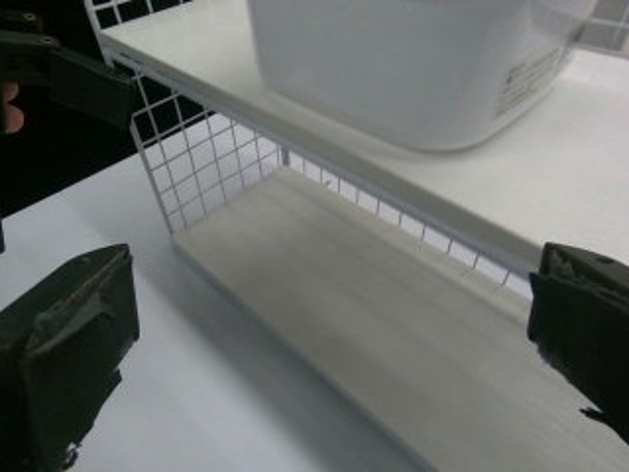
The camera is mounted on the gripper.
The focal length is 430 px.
Tell me how far into the scene the surface at [215, 187] sits, measured from the camera. Answer in a sentence.
=> In camera coordinates, the surface at [215, 187] has a depth of 46.9 centimetres.
Tell me how far into the scene the surface at [230, 146] sits, measured from the camera. Answer in a sentence.
=> In camera coordinates, the surface at [230, 146] has a depth of 52.6 centimetres.
Tell me how far into the scene the surface at [323, 410] sits, measured from the camera. Answer in a sentence.
=> In camera coordinates, the surface at [323, 410] has a depth of 29.7 centimetres.
Tell me how far into the scene the surface at [437, 69] sits, measured from the camera. Answer in a sentence.
=> In camera coordinates, the surface at [437, 69] has a depth of 14.0 centimetres.
Tell me how far into the scene the surface at [199, 286] sits, measured from the camera. Answer in a sentence.
=> In camera coordinates, the surface at [199, 286] has a depth of 37.8 centimetres.
Tell me how far into the scene the surface at [109, 413] sits, measured from the camera. Answer in a sentence.
=> In camera coordinates, the surface at [109, 413] has a depth of 29.7 centimetres.
